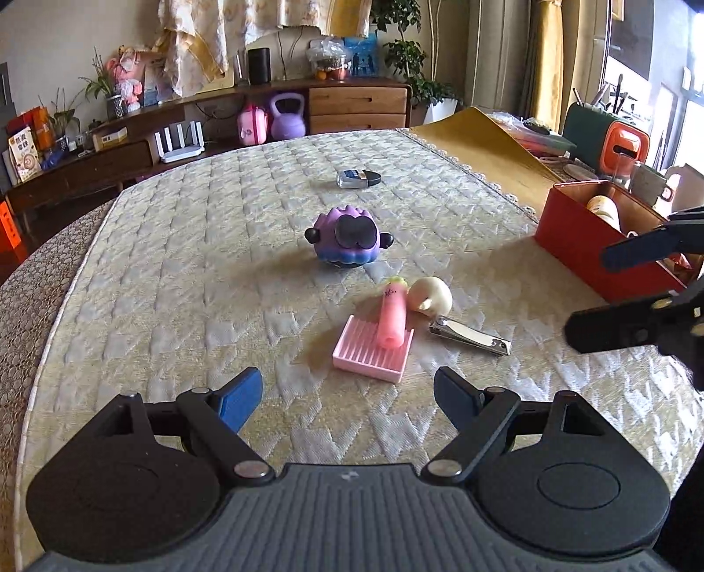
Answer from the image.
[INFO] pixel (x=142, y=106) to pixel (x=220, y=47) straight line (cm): 56
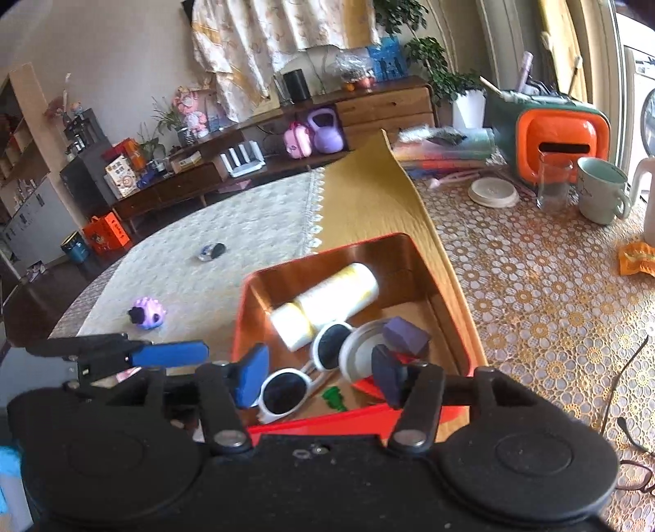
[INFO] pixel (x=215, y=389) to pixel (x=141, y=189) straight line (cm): 243
